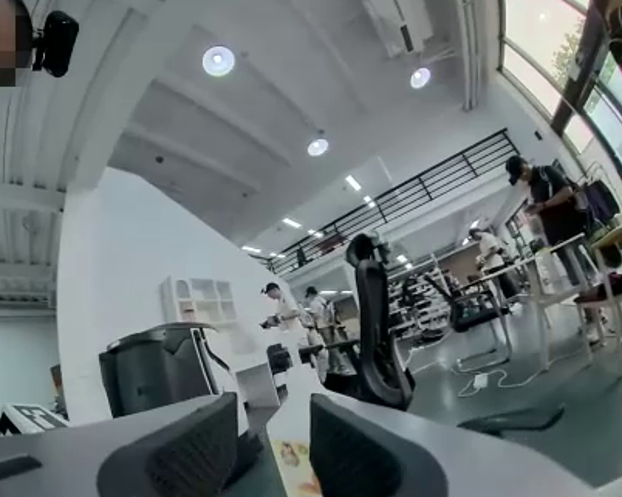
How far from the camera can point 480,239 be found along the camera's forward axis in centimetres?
391.6

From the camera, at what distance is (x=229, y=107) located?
4.992 m

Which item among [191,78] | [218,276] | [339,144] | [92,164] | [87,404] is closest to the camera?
[87,404]

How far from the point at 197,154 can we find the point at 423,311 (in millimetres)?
7199

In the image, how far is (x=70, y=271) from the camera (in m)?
1.068

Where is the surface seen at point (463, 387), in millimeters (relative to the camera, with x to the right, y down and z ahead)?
(1246, 1038, 1525)

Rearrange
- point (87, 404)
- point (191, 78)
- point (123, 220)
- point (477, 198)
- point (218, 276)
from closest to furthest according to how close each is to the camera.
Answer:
point (87, 404), point (123, 220), point (218, 276), point (191, 78), point (477, 198)

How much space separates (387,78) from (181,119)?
5.046 meters

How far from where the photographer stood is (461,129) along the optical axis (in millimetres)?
5472

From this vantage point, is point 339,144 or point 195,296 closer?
point 195,296

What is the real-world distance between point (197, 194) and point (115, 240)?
489.6 centimetres

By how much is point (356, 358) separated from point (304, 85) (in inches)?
233.10

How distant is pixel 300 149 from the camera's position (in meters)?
6.840

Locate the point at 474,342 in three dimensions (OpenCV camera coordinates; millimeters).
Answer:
(2170, 1146, 2655)

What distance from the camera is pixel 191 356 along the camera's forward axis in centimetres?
116.6

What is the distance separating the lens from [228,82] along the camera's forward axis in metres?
4.483

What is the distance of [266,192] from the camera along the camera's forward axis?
7697 mm

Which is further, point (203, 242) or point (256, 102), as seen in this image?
point (256, 102)

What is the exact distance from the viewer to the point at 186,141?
515.5cm

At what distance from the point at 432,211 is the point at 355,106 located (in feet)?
11.125

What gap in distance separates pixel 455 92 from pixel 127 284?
8.156m

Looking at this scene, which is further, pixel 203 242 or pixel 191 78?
pixel 191 78

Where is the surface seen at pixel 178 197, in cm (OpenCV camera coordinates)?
(-390.9, -164.0, 628.9)
